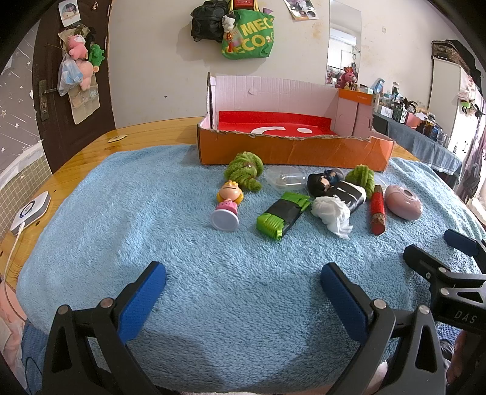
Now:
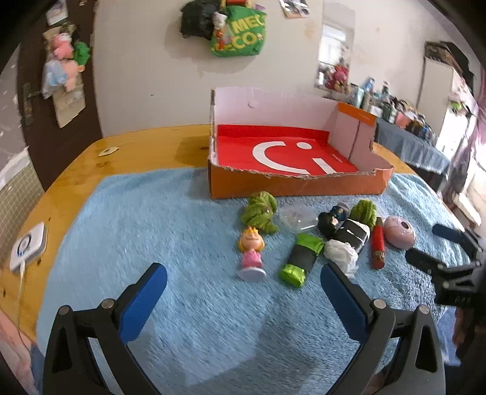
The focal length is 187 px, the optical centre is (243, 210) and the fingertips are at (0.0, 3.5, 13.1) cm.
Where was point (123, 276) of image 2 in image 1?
[104, 226]
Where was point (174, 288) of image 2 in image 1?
[145, 233]
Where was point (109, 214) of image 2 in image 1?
[106, 181]
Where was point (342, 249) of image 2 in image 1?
[330, 201]
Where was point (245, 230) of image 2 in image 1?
[225, 184]
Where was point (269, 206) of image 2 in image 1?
[252, 163]
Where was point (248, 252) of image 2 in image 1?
[224, 201]
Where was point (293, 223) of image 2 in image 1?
[279, 181]
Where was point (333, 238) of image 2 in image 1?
[322, 196]
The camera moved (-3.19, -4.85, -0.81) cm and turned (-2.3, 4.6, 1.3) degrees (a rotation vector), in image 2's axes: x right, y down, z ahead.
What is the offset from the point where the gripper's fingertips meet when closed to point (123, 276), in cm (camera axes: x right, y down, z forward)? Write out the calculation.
In image 1: (104, 226)
Lens distortion: too large to triangulate
Depth ≈ 13.7 cm
Right of the camera ≈ -11.0 cm
Down from the camera ≈ 6.1 cm
Offset = (right, down, depth) - fingertips = (-11.0, 6.1, 13.7) - (0.0, 3.5, 13.1) = (-11.0, 2.6, 0.6) cm
Would the fingertips close on that exact spot? no
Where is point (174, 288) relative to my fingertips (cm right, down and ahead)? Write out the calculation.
In image 1: (145, 233)
Lens distortion: too large to triangulate
Depth ≈ 13.6 cm
Right of the camera ≈ -5.6 cm
Down from the camera ≈ 6.4 cm
Offset = (right, down, depth) - fingertips = (-5.6, 6.4, 13.6) - (0.0, 3.5, 13.1) = (-5.6, 2.9, 0.5) cm
Would the fingertips close on that exact spot? no
